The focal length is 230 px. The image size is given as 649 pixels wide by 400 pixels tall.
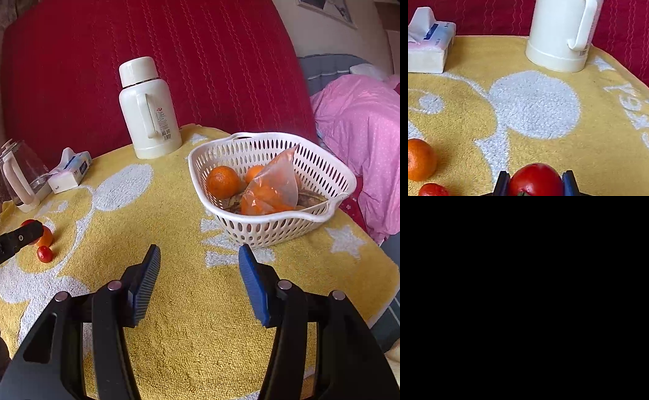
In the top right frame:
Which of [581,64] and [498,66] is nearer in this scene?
[498,66]

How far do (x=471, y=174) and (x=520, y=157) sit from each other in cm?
5.7

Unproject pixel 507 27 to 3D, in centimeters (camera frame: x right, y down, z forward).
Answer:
(-7.6, -25.3, 77.9)

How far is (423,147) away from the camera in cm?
18.6

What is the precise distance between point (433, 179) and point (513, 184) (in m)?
0.126

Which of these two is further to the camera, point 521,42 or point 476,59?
point 521,42

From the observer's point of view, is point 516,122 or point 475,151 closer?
point 475,151

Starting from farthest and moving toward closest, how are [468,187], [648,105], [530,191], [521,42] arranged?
1. [521,42]
2. [648,105]
3. [468,187]
4. [530,191]

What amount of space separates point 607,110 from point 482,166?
21.3 cm

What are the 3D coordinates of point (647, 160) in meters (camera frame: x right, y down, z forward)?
(0.157, 0.079, 0.259)

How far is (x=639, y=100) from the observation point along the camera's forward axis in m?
0.376

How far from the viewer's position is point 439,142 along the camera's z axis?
0.766 ft

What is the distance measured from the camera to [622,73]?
1.559ft

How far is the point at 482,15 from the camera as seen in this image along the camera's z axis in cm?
74.0

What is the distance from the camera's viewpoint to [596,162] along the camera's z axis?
0.804 feet

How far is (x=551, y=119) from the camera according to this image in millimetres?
297

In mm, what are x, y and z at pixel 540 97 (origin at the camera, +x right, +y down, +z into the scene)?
(17, -1, 327)

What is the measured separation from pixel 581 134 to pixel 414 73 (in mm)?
282

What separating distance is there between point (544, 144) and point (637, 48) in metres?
0.876

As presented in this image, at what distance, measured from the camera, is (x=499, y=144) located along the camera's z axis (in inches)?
9.74

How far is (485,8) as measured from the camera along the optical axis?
0.734 meters

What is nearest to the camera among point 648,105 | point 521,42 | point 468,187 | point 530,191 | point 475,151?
point 530,191

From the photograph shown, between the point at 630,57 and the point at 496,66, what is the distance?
756 mm
